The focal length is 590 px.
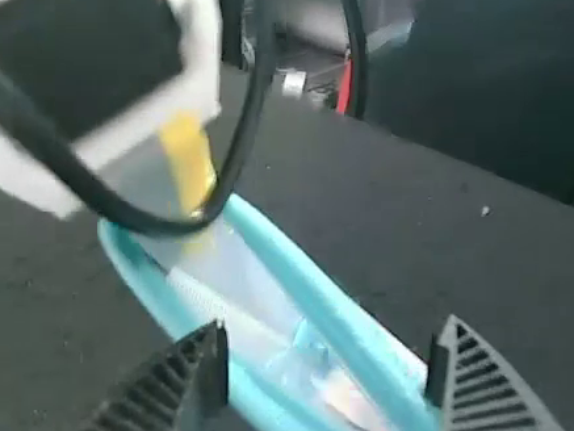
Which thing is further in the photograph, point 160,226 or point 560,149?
point 560,149

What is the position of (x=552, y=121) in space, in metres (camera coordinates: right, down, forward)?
(0.271, -0.096, 0.620)

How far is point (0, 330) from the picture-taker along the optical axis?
1.116ft

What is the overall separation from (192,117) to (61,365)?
0.25 m

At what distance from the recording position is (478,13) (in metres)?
0.62

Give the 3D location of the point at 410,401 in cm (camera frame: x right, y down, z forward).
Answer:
(2.4, 3.6, 11.6)

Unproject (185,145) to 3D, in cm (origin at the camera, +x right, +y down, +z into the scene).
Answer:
(-2.1, -1.5, 12.5)

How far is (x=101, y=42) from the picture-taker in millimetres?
101

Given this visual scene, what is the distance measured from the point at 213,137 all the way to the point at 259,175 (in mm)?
77

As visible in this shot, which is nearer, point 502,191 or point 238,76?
point 502,191

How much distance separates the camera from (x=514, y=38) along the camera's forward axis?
1.995 ft

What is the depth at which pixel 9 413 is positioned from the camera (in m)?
0.30

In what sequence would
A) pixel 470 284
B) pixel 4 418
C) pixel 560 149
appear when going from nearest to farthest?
pixel 4 418, pixel 470 284, pixel 560 149

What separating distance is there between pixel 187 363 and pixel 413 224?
0.34 meters

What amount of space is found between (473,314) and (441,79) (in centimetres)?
38.1

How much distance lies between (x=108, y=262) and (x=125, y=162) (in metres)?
0.29

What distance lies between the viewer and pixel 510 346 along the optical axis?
33.8cm

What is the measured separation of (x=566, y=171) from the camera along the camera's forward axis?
2.079 feet

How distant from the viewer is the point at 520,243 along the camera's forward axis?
16.16 inches

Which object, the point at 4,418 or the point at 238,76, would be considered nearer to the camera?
the point at 4,418

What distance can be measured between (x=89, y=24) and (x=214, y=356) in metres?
0.06

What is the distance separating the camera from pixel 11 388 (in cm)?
31.0

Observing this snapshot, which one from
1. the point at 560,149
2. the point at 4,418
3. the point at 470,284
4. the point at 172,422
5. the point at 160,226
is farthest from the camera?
the point at 560,149
